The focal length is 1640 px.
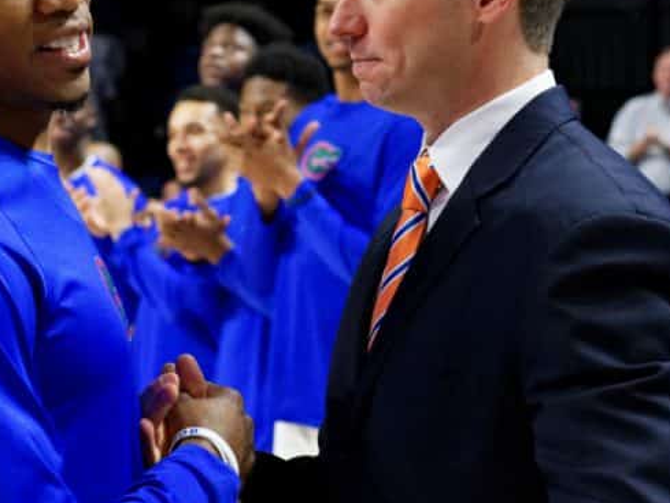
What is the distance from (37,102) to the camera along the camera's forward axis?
1.96 m

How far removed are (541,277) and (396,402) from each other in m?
0.25

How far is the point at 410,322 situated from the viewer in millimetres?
1916

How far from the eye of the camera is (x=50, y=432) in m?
1.85

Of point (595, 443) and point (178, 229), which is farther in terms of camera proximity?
point (178, 229)

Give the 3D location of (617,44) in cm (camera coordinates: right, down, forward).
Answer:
(219, -161, 1285)

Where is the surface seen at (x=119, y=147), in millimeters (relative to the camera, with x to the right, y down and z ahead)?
(-1936, -938, 14649)

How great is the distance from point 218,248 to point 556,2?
3.08 meters

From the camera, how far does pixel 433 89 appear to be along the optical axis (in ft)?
6.53

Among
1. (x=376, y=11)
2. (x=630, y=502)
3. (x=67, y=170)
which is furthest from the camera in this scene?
(x=67, y=170)

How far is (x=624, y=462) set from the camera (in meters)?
1.66

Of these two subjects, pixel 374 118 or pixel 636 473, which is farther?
pixel 374 118

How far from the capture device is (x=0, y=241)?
1.78 metres

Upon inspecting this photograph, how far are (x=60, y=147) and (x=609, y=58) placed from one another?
7653mm

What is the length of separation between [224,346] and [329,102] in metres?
0.96

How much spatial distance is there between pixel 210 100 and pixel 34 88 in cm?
418

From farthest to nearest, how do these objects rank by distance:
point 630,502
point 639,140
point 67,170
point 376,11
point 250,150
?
1. point 639,140
2. point 67,170
3. point 250,150
4. point 376,11
5. point 630,502

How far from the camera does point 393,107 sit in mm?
2028

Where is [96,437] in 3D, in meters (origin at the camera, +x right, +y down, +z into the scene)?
(-0.28, 0.22, 1.94)

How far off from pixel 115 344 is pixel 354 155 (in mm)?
2769

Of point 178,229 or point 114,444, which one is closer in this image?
point 114,444

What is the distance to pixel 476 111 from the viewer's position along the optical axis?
1995 millimetres

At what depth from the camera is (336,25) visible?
6.47 feet
